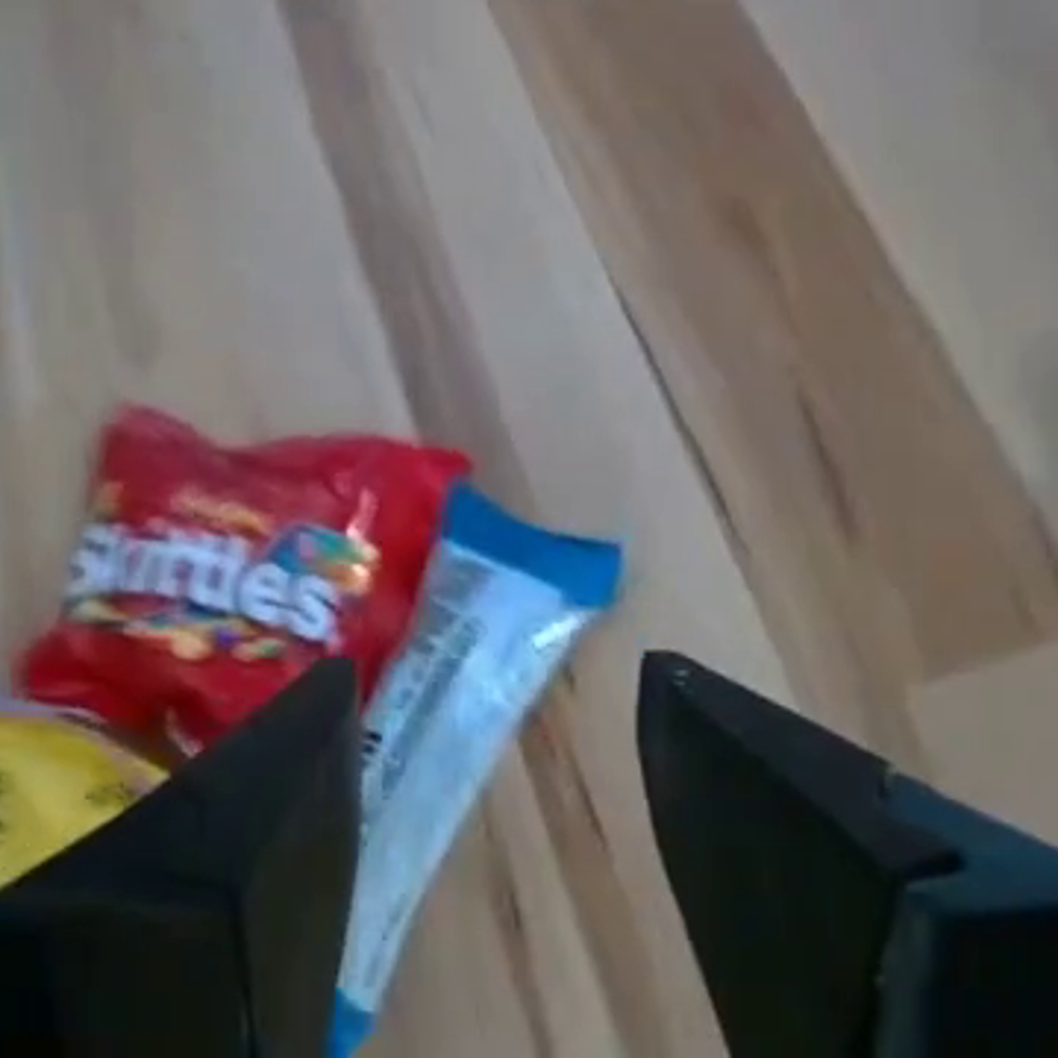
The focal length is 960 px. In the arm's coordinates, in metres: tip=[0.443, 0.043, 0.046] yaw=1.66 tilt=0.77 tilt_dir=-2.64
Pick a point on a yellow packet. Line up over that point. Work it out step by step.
Yellow packet: pixel (42, 797)
Going straight down, the gripper lands at: (607, 740)
Error right in the picture ≈ -0.088 m
Error up in the picture ≈ -0.009 m
Picture right, in the arm's axes = (cos(yaw), sin(yaw)) = (cos(1.66), sin(1.66)) = (-0.089, 0.996)
Picture up, in the arm's axes = (-sin(yaw), cos(yaw)) = (-0.996, -0.089)
Move = error right × picture right + error up × picture up = -0.088 × (-0.089, 0.996) + (-0.009) × (-0.996, -0.089) = (0.017, -0.087) m
Target = tip + move = (0.443, 0.043) + (0.017, -0.087) = (0.460, -0.044) m
Length of the move = √(0.017² + (-0.087)²) = 0.089 m
Lined up before moving (within 0.02 m)? 0.089 ≥ 0.02, so no
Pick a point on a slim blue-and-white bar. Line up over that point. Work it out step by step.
Slim blue-and-white bar: pixel (451, 686)
Going straight down, the gripper lands at: (607, 740)
Error right in the picture ≈ -0.020 m
Error up in the picture ≈ 0.006 m
Picture right, in the arm's axes = (cos(yaw), sin(yaw)) = (cos(1.66), sin(1.66)) = (-0.089, 0.996)
Picture up, in the arm's axes = (-sin(yaw), cos(yaw)) = (-0.996, -0.089)
Move = error right × picture right + error up × picture up = -0.020 × (-0.089, 0.996) + 0.006 × (-0.996, -0.089) = (-0.004, -0.020) m
Target = tip + move = (0.443, 0.043) + (-0.004, -0.020) = (0.439, 0.023) m
Length of the move = √((-0.004)² + (-0.020)²) = 0.02040 m
Lined up before moving (within 0.02 m)? 0.02040 ≥ 0.02, so no
